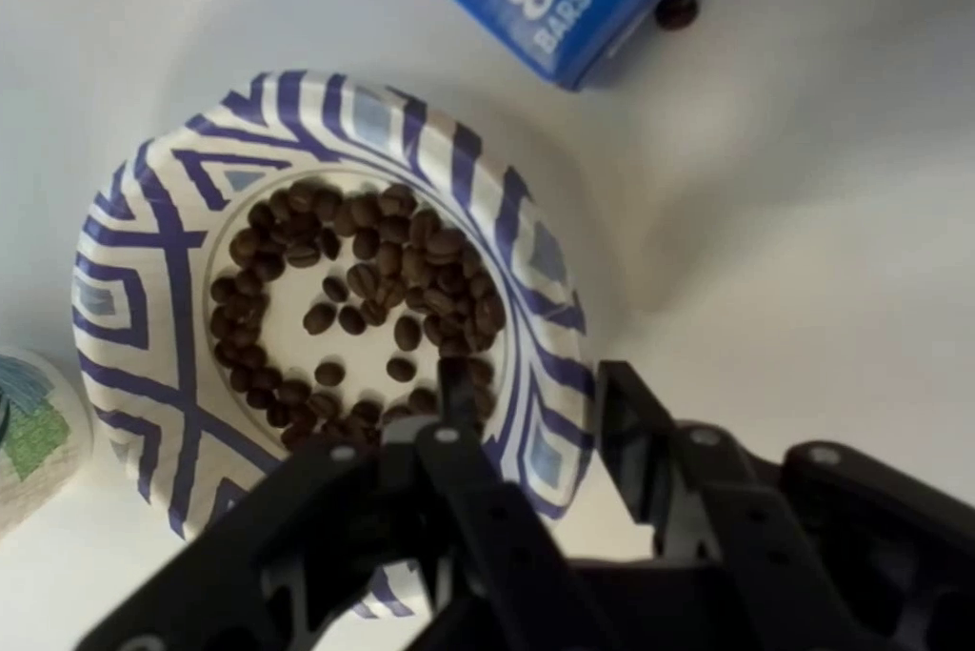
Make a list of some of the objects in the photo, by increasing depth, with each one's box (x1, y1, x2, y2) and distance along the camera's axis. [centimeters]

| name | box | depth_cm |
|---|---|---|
| brown coffee bean | [379, 216, 410, 245] | 18.3 |
| brown coffee bean | [348, 194, 382, 229] | 18.3 |
| brown coffee bean | [424, 288, 456, 315] | 18.6 |
| brown coffee bean | [375, 242, 403, 276] | 18.7 |
| brown coffee bean | [352, 228, 380, 260] | 18.8 |
| brown coffee bean | [347, 263, 380, 299] | 19.3 |
| brown coffee bean | [286, 244, 322, 268] | 19.5 |
| brown coffee bean | [394, 316, 422, 352] | 19.6 |
| brown coffee bean | [386, 357, 416, 383] | 20.0 |
| brown coffee bean | [338, 306, 367, 336] | 20.0 |
| brown coffee bean | [314, 361, 346, 387] | 20.7 |
| brown coffee bean | [277, 379, 311, 407] | 21.1 |
| brown coffee bean | [229, 365, 253, 393] | 21.1 |
| brown coffee bean | [252, 367, 283, 391] | 21.2 |
| brown coffee bean | [266, 404, 290, 428] | 21.2 |

